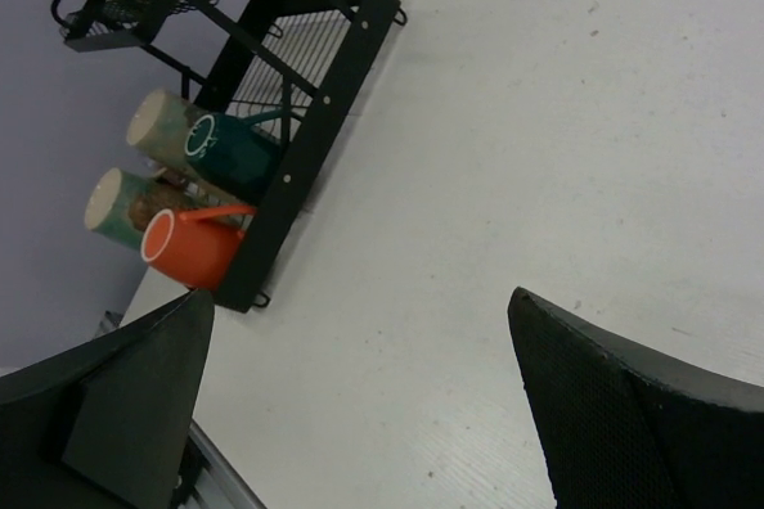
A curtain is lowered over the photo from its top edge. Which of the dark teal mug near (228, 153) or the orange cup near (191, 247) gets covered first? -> the dark teal mug
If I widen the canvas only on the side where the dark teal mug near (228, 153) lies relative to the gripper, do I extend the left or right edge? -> left
